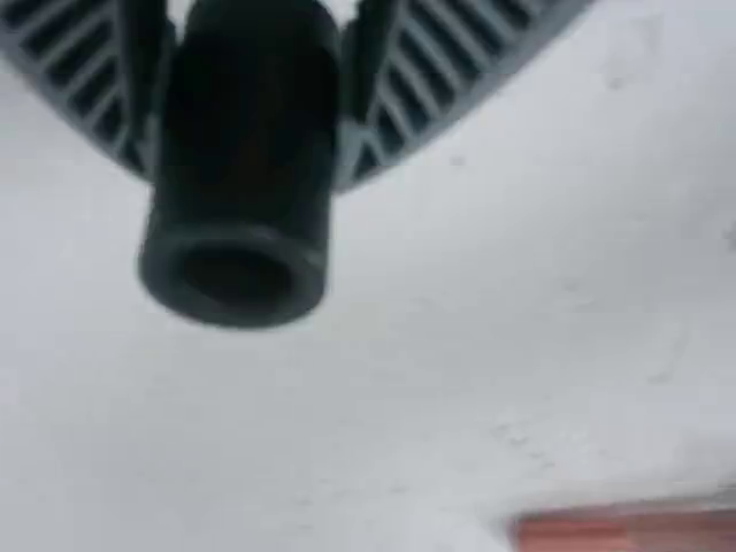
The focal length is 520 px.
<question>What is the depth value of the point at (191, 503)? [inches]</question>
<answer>7.9 in</answer>
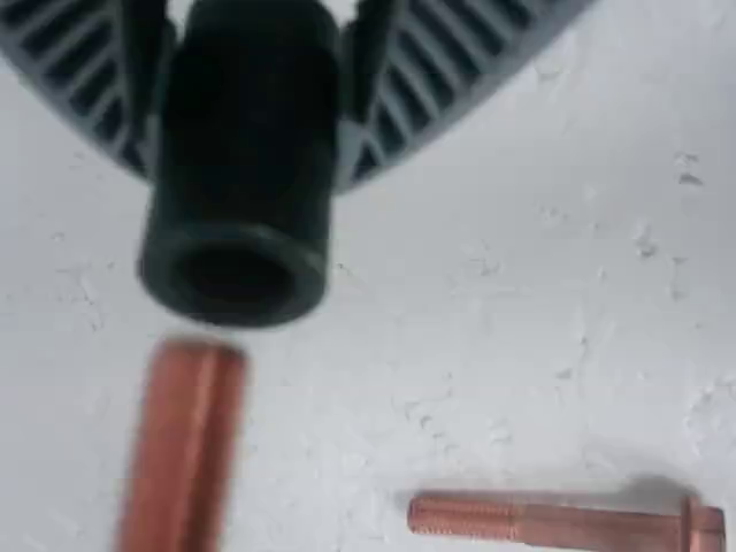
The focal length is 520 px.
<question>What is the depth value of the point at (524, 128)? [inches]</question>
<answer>10.9 in</answer>
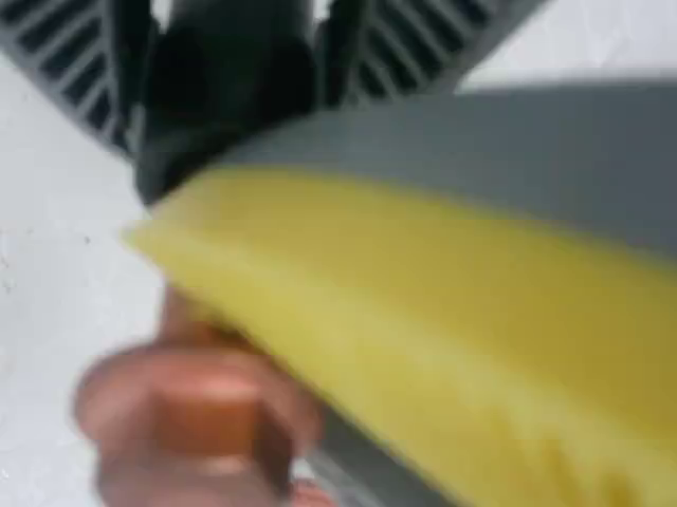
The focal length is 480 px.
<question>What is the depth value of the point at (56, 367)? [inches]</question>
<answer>8.0 in</answer>
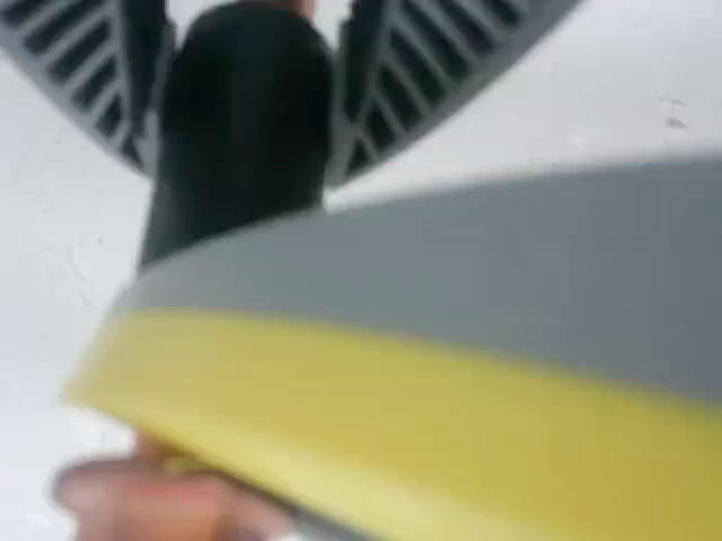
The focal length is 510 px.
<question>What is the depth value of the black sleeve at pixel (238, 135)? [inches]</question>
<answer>3.1 in</answer>
